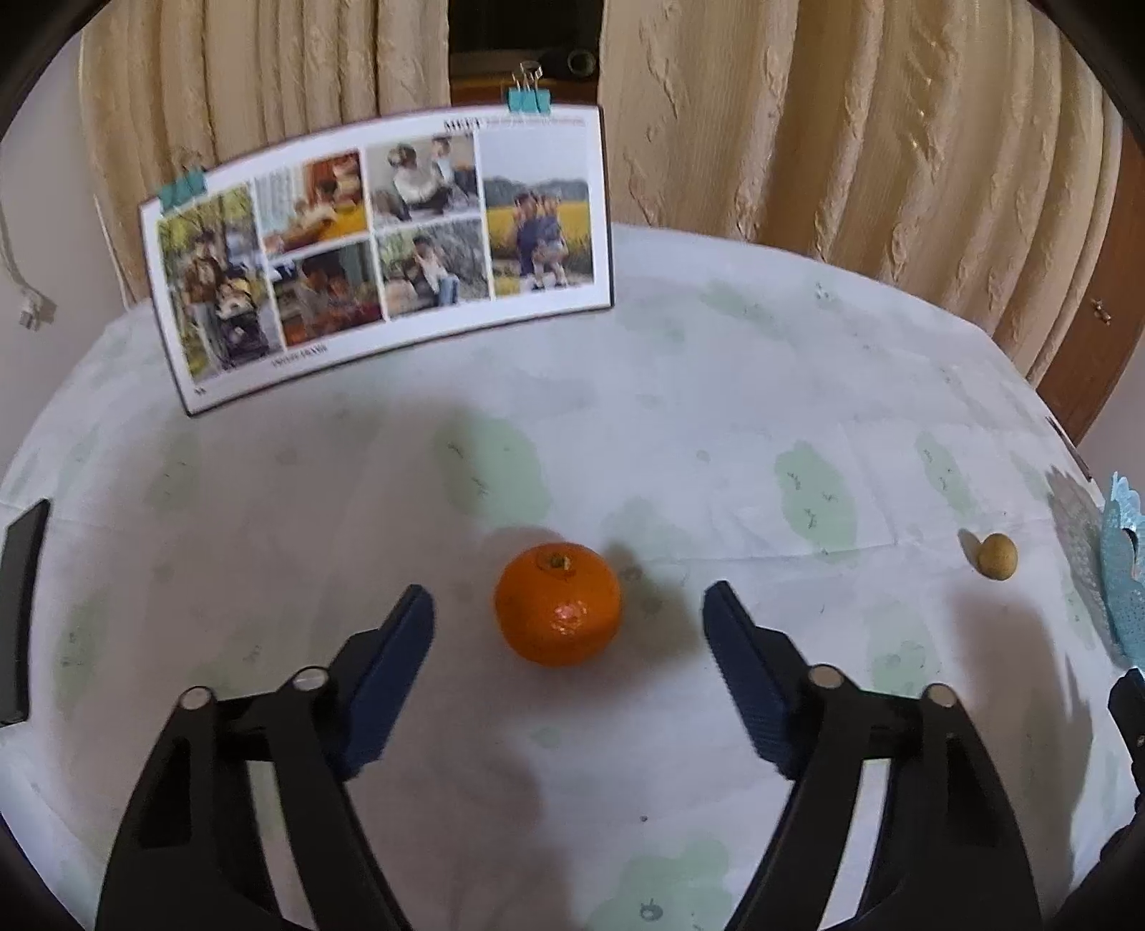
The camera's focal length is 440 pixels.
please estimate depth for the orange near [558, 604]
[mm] 117 mm
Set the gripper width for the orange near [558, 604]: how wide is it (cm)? 3.8 cm
